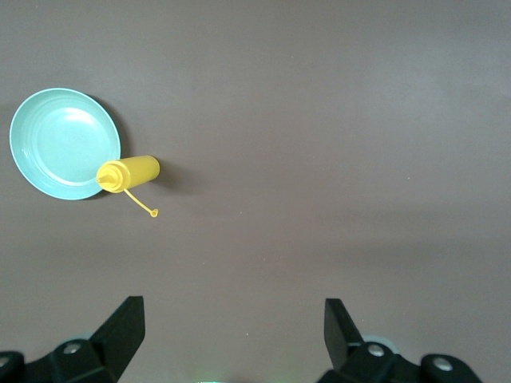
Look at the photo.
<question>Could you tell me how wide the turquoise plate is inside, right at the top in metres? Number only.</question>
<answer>0.183</answer>
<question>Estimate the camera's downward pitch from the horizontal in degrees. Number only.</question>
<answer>80</answer>
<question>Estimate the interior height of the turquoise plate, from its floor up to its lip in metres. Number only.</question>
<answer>0.017</answer>
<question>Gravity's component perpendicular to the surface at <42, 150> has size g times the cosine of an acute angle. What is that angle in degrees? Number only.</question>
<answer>4</answer>
